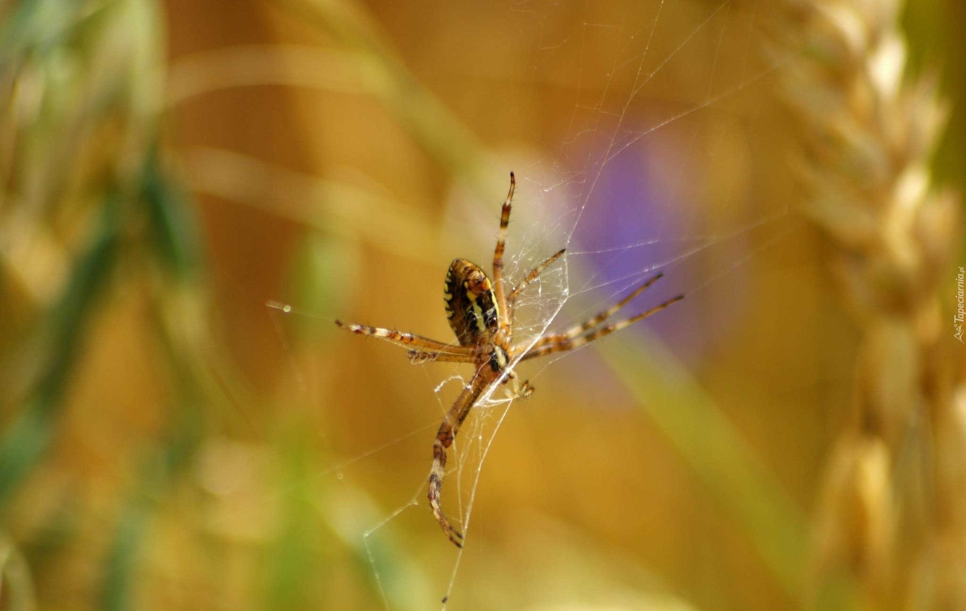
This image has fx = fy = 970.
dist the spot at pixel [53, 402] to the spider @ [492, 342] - 1.4 inches
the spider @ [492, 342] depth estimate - 3.3 inches
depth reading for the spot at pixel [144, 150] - 3.0 inches
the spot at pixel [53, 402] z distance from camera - 2.9 inches
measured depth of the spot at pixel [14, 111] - 2.8 inches
